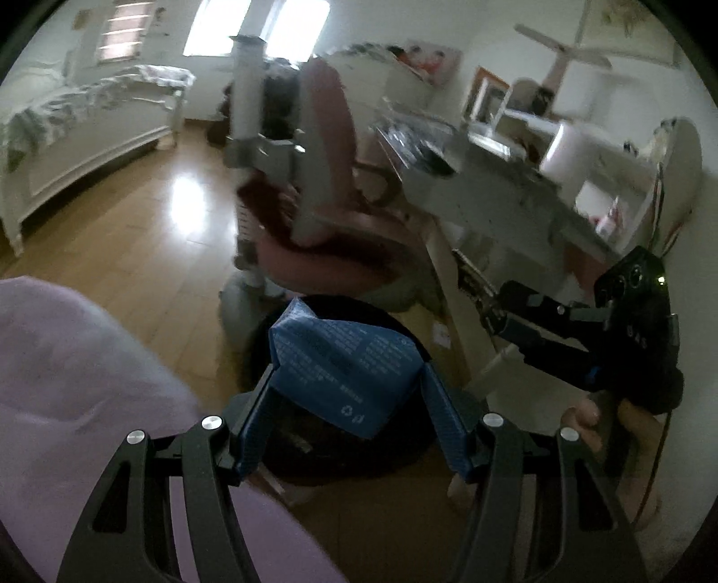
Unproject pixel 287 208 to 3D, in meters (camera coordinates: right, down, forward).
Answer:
(-0.133, -0.188, 0.535)

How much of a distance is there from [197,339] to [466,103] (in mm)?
1394

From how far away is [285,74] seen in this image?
70.91 inches

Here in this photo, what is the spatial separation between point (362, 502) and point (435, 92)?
8.794 ft

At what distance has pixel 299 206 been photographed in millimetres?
502

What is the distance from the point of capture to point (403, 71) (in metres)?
1.466

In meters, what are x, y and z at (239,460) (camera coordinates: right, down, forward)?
(-0.031, 0.044, 0.063)

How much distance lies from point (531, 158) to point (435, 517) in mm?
1160

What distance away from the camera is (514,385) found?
53.5 cm

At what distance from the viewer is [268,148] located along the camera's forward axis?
1.521ft

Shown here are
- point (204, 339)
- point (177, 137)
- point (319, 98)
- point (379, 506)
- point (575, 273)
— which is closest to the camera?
point (319, 98)

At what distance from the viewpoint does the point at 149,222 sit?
41.91 inches

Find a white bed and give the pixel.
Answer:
[90,126]

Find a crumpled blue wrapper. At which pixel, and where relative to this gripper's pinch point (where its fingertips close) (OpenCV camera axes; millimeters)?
(346, 363), offset (-2, -11, -29)

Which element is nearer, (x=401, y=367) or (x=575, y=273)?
(x=401, y=367)

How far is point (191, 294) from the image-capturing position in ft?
2.901

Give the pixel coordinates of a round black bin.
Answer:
(404, 444)

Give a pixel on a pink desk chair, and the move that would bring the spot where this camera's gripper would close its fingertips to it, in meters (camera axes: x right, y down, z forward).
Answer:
[323, 215], offset (-0.045, -0.165, 0.281)

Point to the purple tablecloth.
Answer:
(67, 381)

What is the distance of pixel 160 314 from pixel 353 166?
2.601ft

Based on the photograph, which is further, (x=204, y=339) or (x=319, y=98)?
(x=204, y=339)

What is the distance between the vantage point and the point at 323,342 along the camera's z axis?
0.102m

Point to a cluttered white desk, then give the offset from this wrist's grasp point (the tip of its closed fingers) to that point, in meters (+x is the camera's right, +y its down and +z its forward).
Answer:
(516, 180), offset (0.179, -0.166, 0.113)
